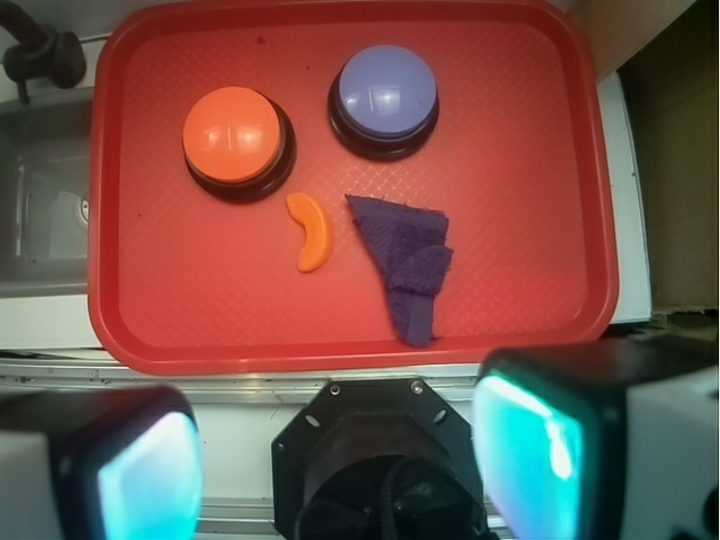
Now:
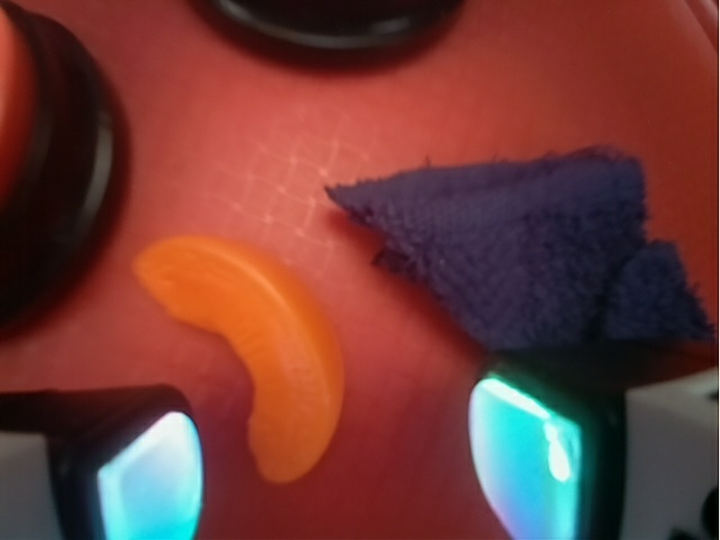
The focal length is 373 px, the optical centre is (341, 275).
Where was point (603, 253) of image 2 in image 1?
[421, 242]
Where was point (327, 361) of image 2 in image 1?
[328, 242]
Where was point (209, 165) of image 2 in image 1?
[316, 175]
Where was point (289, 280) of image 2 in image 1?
[326, 216]
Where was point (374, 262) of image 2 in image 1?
[353, 221]
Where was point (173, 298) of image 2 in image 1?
[293, 209]
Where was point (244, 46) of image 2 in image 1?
[340, 141]
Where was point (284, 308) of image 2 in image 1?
[322, 222]
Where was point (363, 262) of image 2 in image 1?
[350, 220]
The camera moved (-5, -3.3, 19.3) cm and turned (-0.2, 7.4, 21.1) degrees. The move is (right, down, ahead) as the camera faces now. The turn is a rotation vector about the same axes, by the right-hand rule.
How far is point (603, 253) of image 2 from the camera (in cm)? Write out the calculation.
Same point in image 1: (421, 242)
Lens distortion: too large to triangulate
Estimated depth ≈ 8.4 cm
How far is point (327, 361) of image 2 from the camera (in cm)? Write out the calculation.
Same point in image 1: (328, 242)
Lens distortion: small
Without the rotation = (328, 242) rotated by (0.2, -7.4, -21.1) degrees = (269, 256)
Disparity in y = 256 − 361 = -105 px
Pixels from centre = 256 − 275 = -19 px
Depth = (focal length × move down − pixels from centre × move ahead) ÷ disparity = (373 × (-3.3) − (-19) × 19.3) ÷ (-105) = (-1230.9 − (-366.7)) ÷ (-105) = -864.2 ÷ (-105) = 8.2 cm
